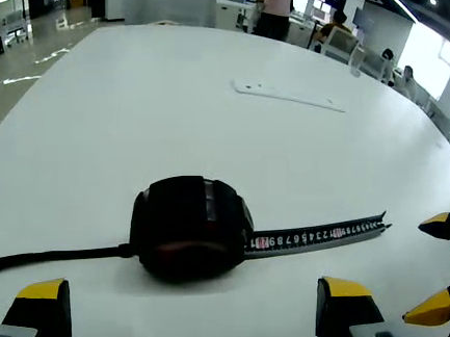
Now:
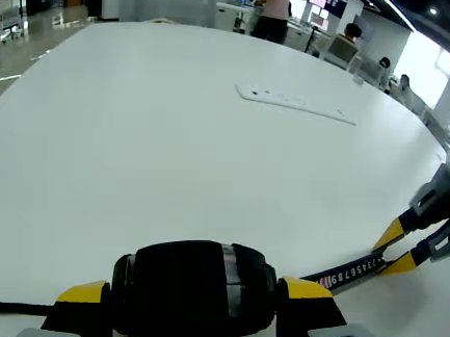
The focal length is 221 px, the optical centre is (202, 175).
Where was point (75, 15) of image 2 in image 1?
[79, 16]
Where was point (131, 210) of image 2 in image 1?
[143, 182]
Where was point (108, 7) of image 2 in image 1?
[111, 8]
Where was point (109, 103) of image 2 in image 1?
[122, 100]
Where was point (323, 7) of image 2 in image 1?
[324, 1]
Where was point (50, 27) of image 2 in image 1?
[54, 29]
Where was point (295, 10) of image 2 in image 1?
[298, 5]
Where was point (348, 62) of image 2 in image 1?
[350, 55]
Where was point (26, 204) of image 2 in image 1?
[55, 182]
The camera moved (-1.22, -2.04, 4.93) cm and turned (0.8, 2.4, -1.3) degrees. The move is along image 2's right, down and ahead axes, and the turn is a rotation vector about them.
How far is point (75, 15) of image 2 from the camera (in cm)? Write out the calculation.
Match in image 1: (79, 16)
Lens distortion: too large to triangulate
Depth by eye: about 369.8 cm
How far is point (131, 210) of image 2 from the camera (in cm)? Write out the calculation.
Match in image 1: (143, 182)
Lens distortion: small
Without the rotation = (143, 182) rotated by (-0.8, -2.4, 1.3) degrees = (133, 184)
Parallax in y = 184 - 210 = -26 px
Pixels from centre = 184 - 175 = 9 px
Depth = (focal length * move down - pixels from centre * move ahead) / parallax = (221 * (-2.04) - 9 * 4.93) / (-26) = (-450.84 - 44.37) / (-26) = -495.21 / (-26) = 19.0 cm
